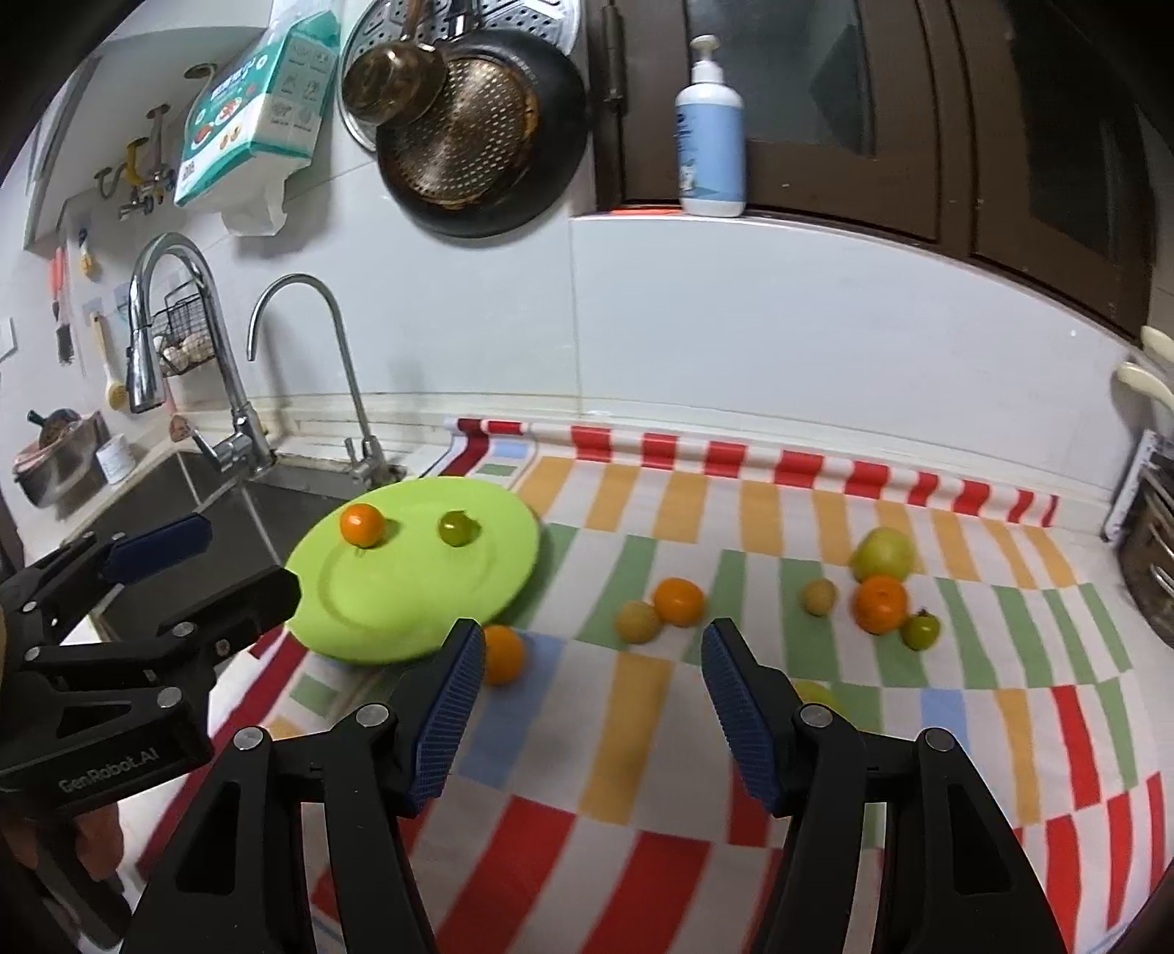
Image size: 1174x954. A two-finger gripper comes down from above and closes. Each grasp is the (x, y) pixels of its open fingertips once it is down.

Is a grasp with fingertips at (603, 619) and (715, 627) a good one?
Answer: Yes

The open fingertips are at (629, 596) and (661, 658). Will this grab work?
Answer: Yes

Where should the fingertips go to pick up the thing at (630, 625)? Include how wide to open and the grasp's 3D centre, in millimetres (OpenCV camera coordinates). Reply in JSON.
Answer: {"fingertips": [[641, 591], [674, 646]], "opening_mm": 51, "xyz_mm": [42, 73, 289]}

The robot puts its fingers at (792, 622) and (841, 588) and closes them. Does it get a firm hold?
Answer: Yes

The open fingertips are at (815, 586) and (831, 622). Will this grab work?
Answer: Yes

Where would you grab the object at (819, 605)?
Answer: [[805, 578], [833, 633]]

